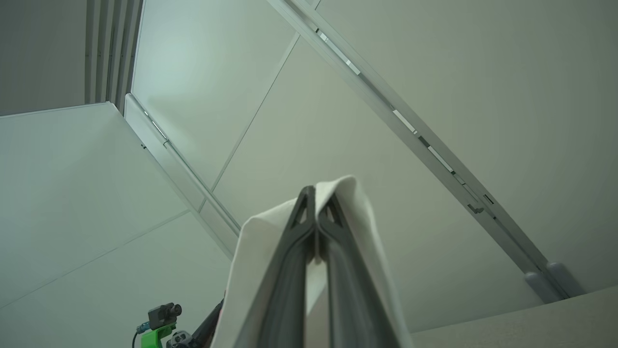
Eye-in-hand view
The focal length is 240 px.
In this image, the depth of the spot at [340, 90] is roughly 66.2 cm.
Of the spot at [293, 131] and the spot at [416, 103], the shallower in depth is the spot at [416, 103].
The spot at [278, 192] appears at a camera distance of 88.0 cm.
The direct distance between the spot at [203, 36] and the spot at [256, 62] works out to 24.9 cm.
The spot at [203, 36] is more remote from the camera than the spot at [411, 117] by 22.4 cm.
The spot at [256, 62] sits 75.2 cm from the camera.
